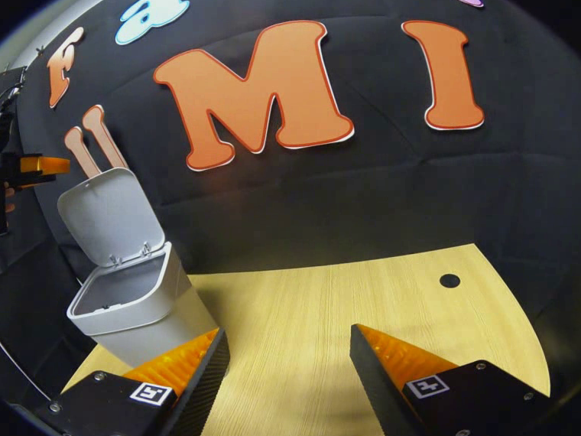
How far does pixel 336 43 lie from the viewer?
1.078 ft

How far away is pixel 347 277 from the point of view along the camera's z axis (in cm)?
61.8

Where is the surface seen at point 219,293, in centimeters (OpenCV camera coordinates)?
(-20.7, 24.8, 66.7)

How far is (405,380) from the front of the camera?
7.2 centimetres

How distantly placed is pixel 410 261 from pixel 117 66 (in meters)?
0.941

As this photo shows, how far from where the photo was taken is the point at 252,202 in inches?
21.52

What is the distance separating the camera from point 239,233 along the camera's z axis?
607 millimetres

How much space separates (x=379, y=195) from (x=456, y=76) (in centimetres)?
34.9

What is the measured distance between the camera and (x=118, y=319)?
0.266m

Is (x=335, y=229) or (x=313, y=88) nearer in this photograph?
(x=313, y=88)

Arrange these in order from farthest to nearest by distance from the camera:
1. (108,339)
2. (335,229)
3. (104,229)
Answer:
(335,229)
(104,229)
(108,339)

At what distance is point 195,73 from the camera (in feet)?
1.242

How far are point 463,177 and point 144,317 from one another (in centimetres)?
67.7

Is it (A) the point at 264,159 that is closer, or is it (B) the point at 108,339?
(B) the point at 108,339

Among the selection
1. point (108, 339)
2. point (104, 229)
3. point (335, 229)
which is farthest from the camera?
point (335, 229)

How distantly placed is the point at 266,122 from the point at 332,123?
122 millimetres

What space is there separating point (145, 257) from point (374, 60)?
605mm

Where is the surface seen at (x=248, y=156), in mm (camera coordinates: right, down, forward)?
(-84, -141, 478)

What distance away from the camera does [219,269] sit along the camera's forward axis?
0.702 m

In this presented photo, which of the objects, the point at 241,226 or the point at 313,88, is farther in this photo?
the point at 241,226

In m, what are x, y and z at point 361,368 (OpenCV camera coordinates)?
(0.042, 0.097, 0.114)

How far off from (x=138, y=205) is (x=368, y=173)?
448mm

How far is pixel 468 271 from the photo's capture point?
0.501 m
